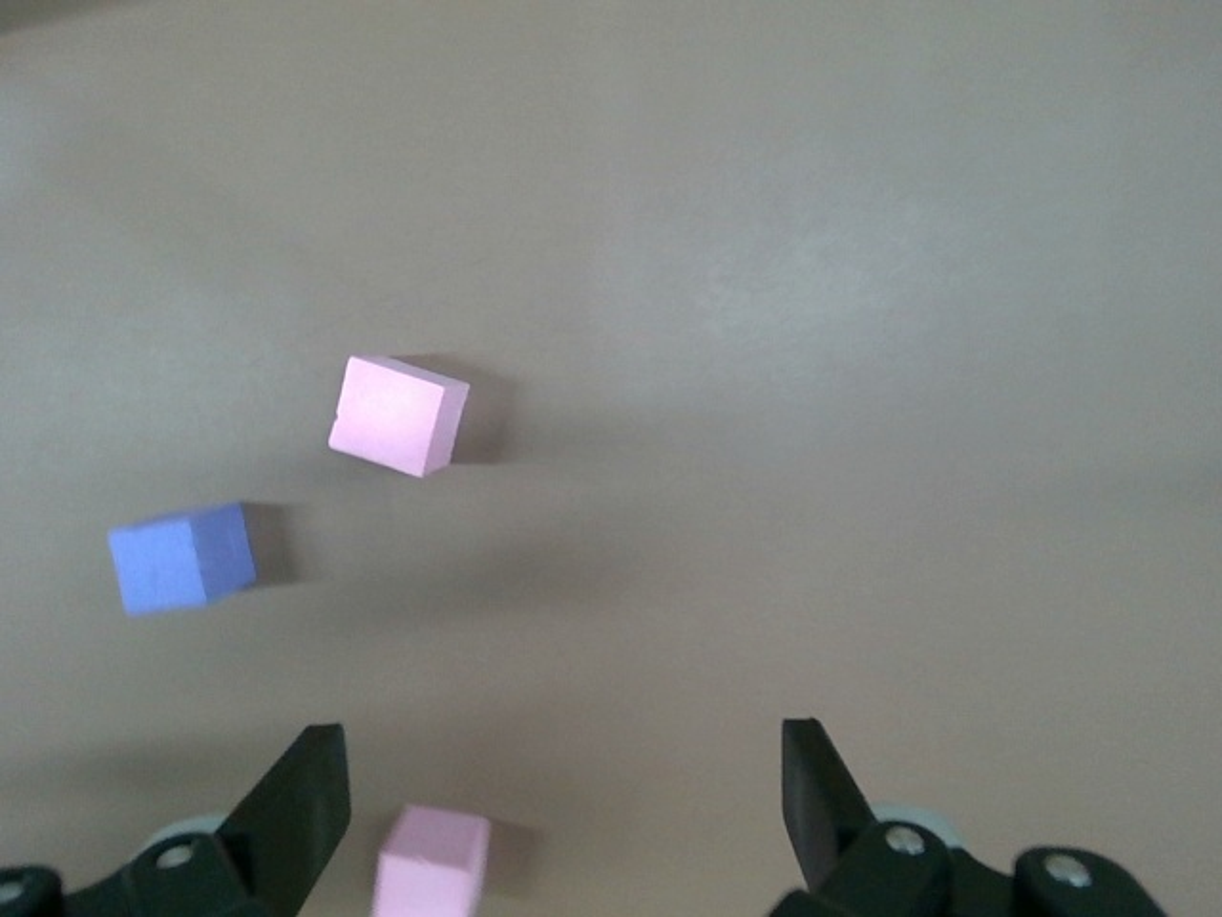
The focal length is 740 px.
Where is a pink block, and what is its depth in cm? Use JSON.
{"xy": [396, 415], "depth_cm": 45.7}
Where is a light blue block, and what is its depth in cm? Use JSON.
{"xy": [188, 558], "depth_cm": 48.1}
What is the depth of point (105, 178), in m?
0.511
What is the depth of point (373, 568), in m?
0.540
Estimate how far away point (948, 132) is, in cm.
46.5
